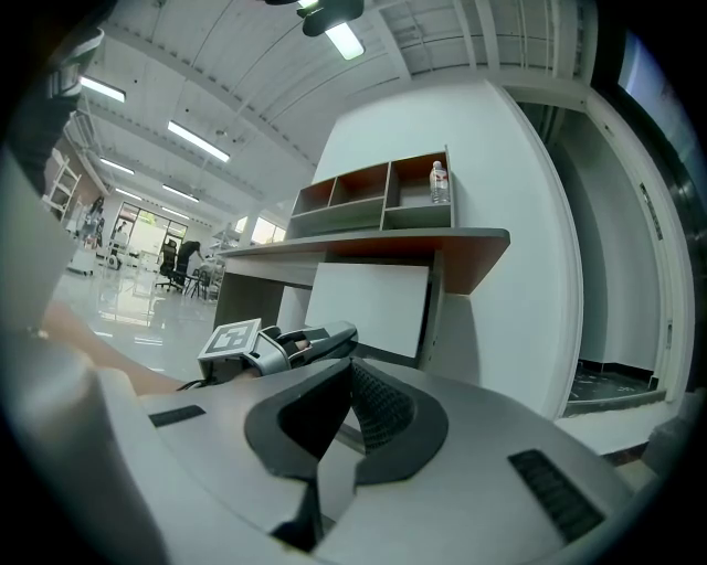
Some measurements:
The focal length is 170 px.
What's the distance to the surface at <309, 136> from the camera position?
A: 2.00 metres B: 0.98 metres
A
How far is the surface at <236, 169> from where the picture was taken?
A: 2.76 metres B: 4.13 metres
A
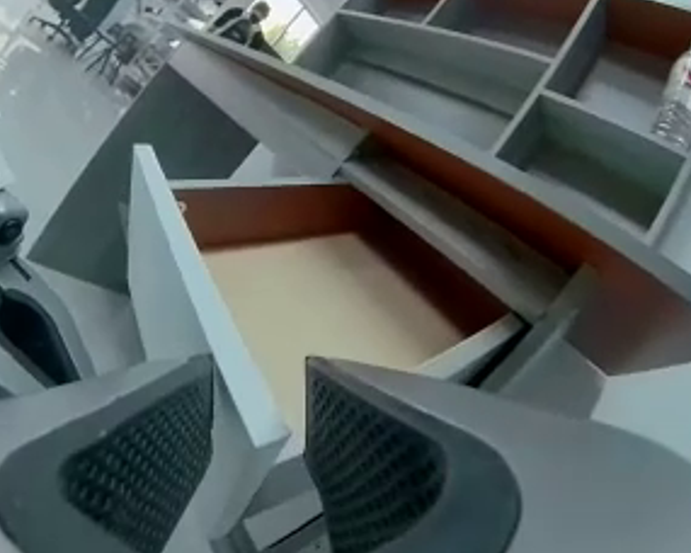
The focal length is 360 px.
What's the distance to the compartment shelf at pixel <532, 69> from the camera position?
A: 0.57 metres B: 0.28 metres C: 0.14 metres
A
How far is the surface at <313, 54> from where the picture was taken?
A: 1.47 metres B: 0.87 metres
B
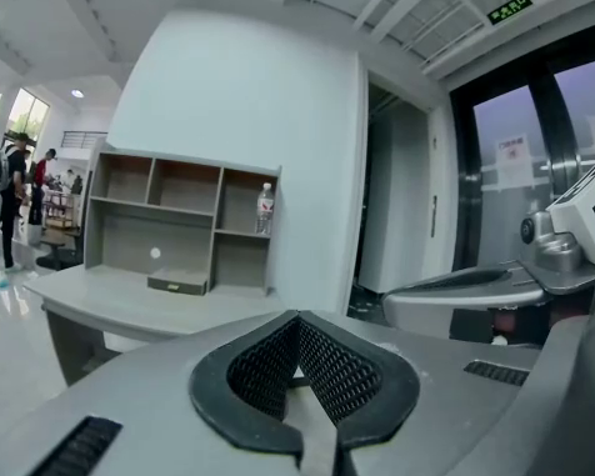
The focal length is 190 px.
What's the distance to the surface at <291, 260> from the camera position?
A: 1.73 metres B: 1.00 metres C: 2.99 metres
B
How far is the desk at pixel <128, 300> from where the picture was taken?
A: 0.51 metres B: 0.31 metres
A
